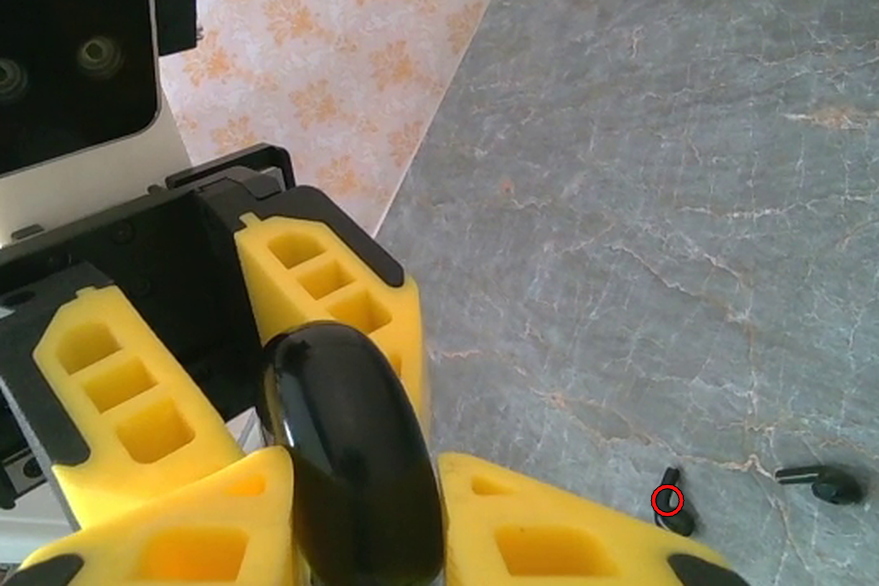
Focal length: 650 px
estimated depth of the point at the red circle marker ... 306 millimetres
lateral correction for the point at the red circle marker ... Right
